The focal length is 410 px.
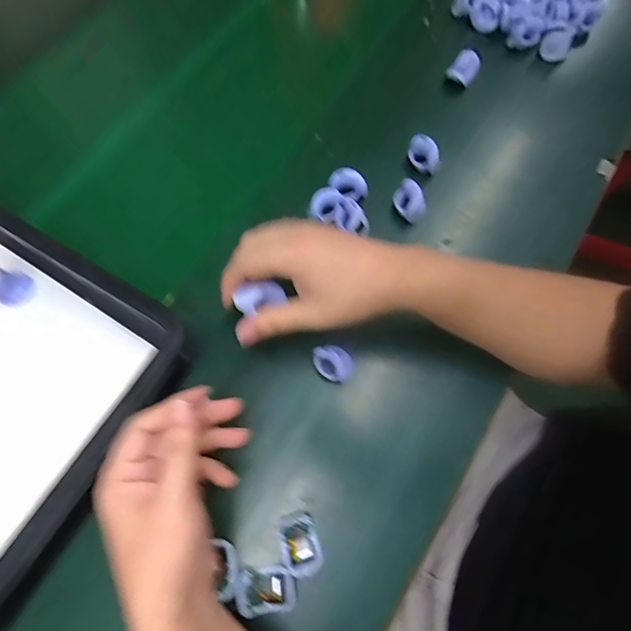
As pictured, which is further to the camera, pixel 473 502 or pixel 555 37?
pixel 555 37

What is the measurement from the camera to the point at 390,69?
72.8cm

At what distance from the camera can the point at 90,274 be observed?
1.172ft

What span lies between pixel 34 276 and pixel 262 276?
0.277 meters

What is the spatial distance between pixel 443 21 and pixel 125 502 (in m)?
0.683

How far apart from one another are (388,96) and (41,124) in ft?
2.726

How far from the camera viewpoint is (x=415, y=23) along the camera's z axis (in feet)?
1.995

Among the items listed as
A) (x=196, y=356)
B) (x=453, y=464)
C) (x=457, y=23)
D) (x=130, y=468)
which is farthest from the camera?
(x=457, y=23)

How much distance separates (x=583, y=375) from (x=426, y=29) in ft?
1.711

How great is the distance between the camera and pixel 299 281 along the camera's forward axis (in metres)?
0.321

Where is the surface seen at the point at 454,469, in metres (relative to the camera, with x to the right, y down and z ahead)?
(0.174, 0.193, 0.518)

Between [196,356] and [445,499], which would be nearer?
[196,356]

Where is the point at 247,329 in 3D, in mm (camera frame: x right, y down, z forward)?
(-55, 12, 331)

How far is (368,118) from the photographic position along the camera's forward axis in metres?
0.872

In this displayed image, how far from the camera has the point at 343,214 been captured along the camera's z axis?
448 mm

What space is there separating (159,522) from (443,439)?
0.364 meters

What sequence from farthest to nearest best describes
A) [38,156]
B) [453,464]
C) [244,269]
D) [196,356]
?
[38,156], [453,464], [196,356], [244,269]

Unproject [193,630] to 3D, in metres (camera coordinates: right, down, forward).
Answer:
(-0.076, 0.197, 0.257)

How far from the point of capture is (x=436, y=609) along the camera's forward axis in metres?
0.433

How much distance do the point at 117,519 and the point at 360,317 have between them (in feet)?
0.716

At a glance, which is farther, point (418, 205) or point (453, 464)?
point (453, 464)

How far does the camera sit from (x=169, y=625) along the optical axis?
250mm

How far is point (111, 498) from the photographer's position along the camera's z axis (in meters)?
0.275
